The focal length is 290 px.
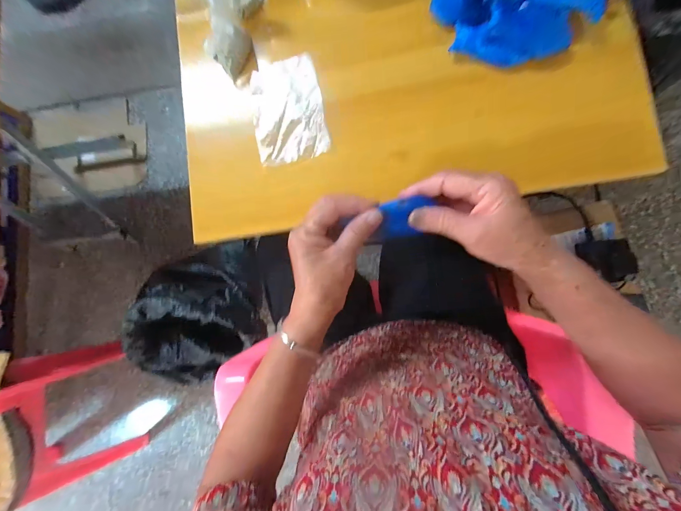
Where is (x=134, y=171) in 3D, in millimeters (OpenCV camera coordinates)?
(-731, -299, 1024)

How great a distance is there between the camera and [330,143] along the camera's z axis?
39.4 cm

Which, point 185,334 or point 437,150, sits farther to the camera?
point 185,334

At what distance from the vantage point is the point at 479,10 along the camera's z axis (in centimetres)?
35.4

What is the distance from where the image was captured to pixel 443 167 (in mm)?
374

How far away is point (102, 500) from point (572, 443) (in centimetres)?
141.0

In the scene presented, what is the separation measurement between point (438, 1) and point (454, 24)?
0.123 feet

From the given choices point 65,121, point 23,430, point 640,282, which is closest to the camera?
point 23,430

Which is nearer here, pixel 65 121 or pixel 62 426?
pixel 62 426

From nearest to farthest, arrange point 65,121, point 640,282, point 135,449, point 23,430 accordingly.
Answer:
point 23,430 < point 640,282 < point 135,449 < point 65,121

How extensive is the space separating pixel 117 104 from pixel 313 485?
156.5cm

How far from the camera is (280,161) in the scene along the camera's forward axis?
39.6 cm

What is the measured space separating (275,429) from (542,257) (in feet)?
0.950

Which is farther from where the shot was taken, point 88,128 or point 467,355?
point 88,128

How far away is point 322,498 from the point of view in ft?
0.699

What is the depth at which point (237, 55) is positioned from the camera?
409 mm

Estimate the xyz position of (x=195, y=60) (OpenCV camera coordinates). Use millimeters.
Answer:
(-219, -294, 435)

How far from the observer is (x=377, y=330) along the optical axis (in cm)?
42.2

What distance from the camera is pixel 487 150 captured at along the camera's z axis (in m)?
0.359

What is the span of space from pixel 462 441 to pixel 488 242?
16.3 centimetres

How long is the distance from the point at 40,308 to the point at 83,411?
41.3 cm

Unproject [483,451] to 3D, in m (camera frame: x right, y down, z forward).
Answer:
(0.108, 0.149, 0.219)

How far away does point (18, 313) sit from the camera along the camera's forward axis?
1037mm
